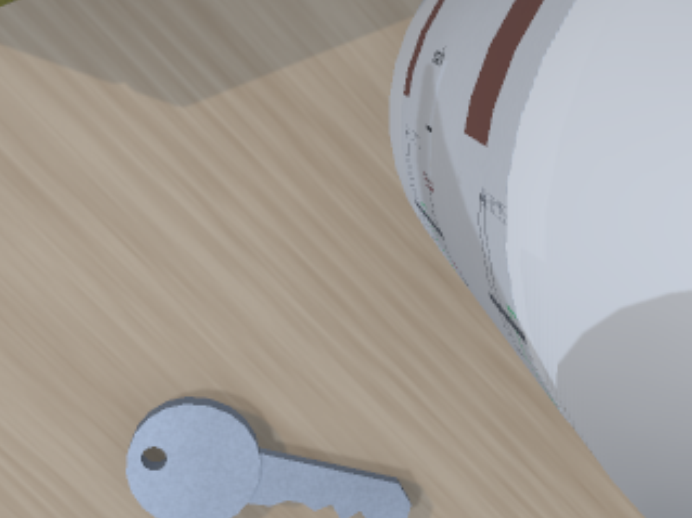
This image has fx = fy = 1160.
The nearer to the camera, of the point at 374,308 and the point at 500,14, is the point at 500,14.
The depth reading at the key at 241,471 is 0.179 m.
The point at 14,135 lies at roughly 0.169 m from the camera.
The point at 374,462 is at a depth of 0.184 m.
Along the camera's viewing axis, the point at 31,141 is 0.169 m out.
